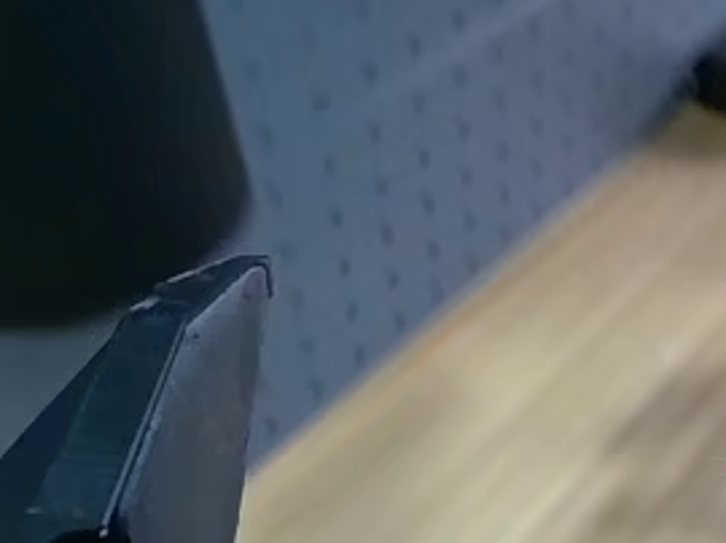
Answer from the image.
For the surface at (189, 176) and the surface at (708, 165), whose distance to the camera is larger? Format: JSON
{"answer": "surface at (708, 165)"}
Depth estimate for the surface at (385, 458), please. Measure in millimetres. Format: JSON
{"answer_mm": 420}
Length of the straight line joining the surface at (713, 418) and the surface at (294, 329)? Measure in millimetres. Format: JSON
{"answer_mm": 168}
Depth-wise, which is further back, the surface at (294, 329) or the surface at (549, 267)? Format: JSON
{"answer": "surface at (549, 267)"}
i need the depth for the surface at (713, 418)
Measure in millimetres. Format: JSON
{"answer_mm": 411}
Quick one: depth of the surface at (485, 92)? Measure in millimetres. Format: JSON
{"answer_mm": 435}
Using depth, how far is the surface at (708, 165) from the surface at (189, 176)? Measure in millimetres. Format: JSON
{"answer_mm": 406}
